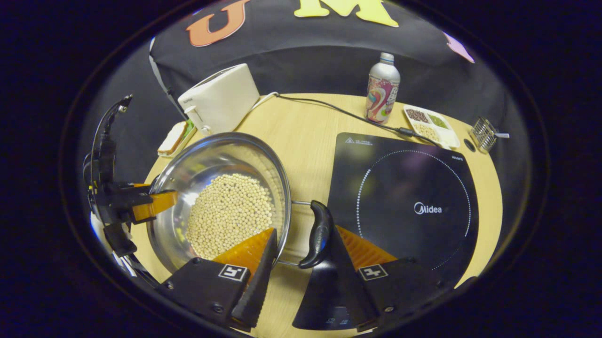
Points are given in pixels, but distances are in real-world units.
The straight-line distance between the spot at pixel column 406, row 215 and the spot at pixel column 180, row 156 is 13.3 in.
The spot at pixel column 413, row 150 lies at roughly 7.6 in from the camera.
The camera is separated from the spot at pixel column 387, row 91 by 8.6 in.
